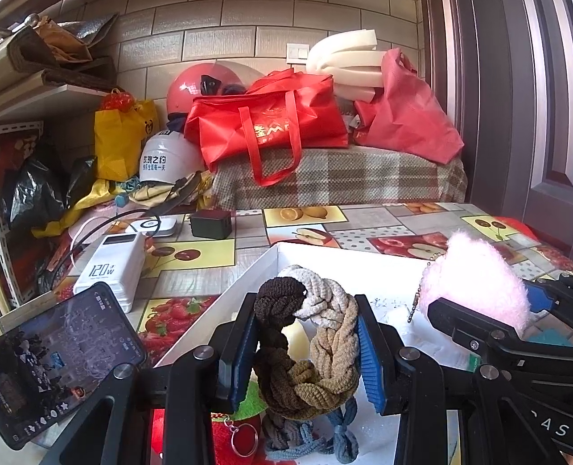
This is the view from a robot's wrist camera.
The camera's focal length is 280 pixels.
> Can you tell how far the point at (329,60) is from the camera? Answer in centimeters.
about 67.1 centimeters
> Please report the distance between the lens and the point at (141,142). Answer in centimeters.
about 72.3 centimeters
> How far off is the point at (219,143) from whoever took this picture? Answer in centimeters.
about 62.9 centimeters
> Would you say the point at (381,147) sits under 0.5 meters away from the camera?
no
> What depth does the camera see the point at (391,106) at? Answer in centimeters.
about 64.5 centimeters
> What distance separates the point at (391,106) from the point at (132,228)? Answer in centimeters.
about 68.1 centimeters
